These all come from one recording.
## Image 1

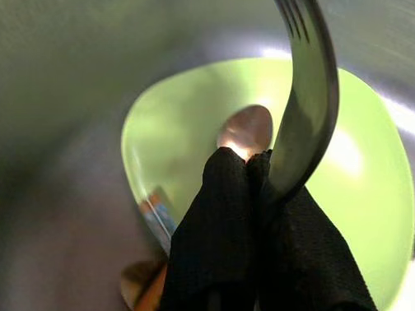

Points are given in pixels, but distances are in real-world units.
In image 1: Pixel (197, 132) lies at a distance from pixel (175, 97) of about 35 mm.
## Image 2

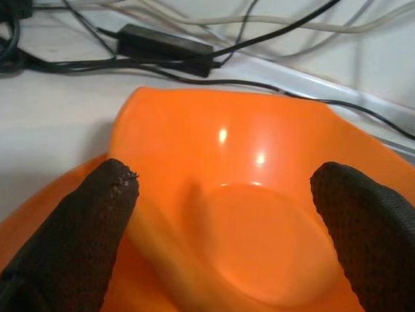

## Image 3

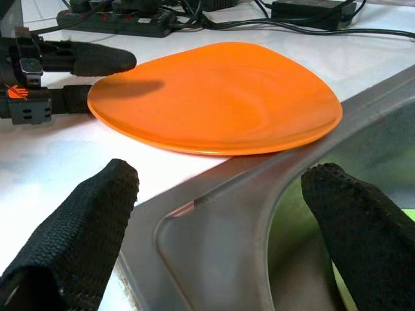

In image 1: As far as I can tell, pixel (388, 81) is 271 mm from the camera.
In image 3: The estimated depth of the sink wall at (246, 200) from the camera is 162 mm.
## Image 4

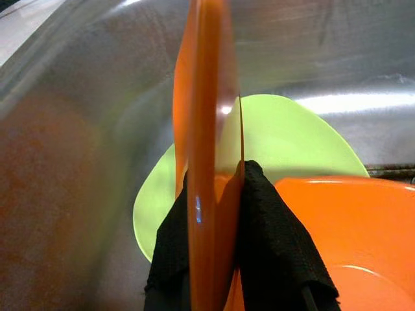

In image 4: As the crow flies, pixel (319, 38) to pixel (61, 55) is 231 mm.
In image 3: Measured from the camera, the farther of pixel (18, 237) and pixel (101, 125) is pixel (101, 125).
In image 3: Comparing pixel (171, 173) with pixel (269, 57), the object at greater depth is pixel (269, 57).
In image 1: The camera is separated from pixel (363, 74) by 275 mm.
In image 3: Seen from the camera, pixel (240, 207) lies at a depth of 158 mm.
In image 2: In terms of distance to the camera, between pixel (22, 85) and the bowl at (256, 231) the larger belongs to pixel (22, 85).
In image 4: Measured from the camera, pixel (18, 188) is 176 mm away.
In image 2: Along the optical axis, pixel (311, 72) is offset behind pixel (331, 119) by 222 mm.
